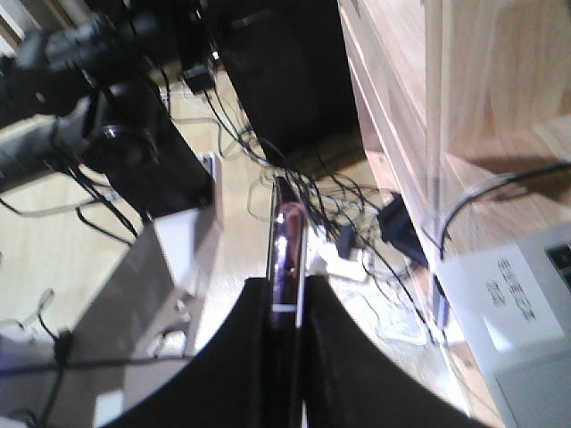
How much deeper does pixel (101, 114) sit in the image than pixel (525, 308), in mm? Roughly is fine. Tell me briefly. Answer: Subtracting the depth of pixel (525, 308) from that of pixel (101, 114) gives 70 millimeters.
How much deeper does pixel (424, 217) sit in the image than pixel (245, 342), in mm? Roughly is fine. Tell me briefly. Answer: Subtracting the depth of pixel (245, 342) from that of pixel (424, 217) gives 588 millimeters.
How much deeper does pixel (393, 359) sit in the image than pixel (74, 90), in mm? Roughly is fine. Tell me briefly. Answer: Subtracting the depth of pixel (74, 90) from that of pixel (393, 359) gives 704 millimeters.
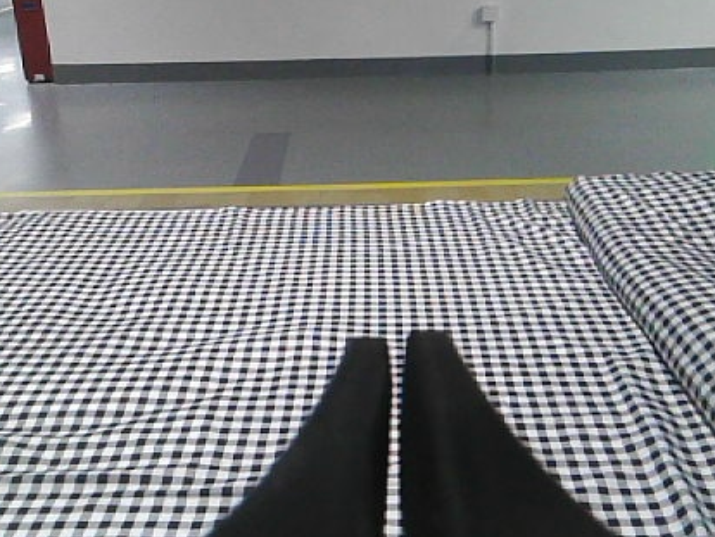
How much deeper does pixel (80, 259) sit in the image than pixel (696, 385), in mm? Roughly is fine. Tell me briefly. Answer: Subtracting the depth of pixel (696, 385) from that of pixel (80, 259) gives 449 millimeters.
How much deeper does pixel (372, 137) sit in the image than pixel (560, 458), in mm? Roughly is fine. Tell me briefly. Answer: Subtracting the depth of pixel (560, 458) from that of pixel (372, 137) gives 2697 millimeters.
